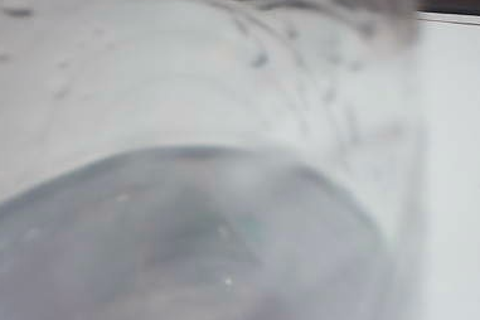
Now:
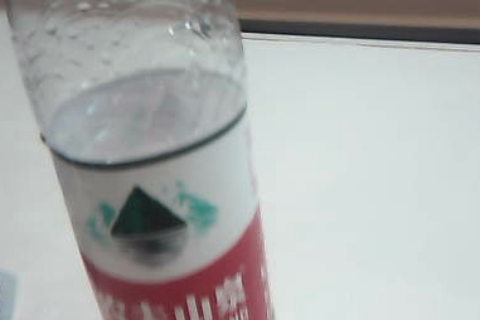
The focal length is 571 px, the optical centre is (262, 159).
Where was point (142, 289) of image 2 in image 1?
out of view
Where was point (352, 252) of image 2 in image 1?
out of view
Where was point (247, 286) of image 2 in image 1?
out of view
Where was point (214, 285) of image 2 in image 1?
out of view
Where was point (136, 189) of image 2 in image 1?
out of view
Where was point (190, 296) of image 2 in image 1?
out of view
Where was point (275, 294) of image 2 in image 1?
out of view
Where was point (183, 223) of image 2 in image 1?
out of view
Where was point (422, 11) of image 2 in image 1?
out of view
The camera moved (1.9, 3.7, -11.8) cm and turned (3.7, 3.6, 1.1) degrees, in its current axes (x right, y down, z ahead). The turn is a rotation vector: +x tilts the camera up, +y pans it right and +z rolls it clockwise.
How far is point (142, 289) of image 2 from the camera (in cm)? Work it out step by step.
Match in image 1: out of view, so can't triangulate
Depth by eye ≈ 16.7 cm
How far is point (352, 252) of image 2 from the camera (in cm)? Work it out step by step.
Match in image 1: out of view, so can't triangulate
Depth by eye ≈ 30.3 cm
